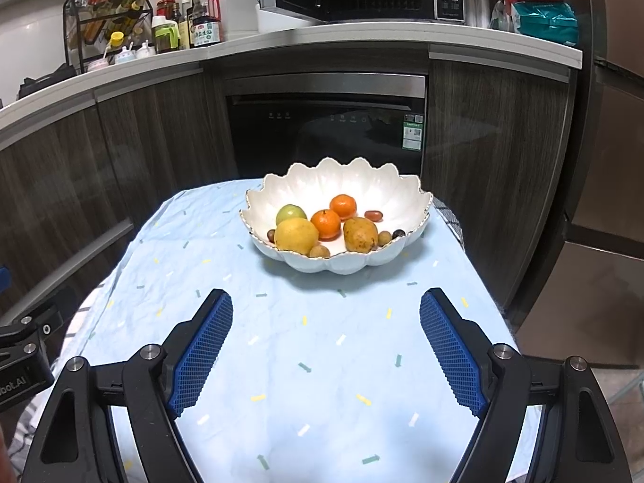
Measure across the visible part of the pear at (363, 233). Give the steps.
True span ≈ 4.7 cm
Opposite edges: (343, 237), (377, 231)
Span in pixels = √((377 - 343)² + (237 - 231)²) = 35 px
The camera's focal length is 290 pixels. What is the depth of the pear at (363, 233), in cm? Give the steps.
Distance from the camera = focal length · true span / span in pixels = 290 · 4.7 / 35 = 38.9 cm
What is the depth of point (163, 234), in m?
0.47
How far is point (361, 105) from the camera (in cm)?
64.3
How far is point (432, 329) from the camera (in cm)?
10.0
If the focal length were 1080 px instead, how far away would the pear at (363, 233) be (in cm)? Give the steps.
Distance from the camera = focal length · true span / span in pixels = 1080 · 4.7 / 35 = 145.0 cm
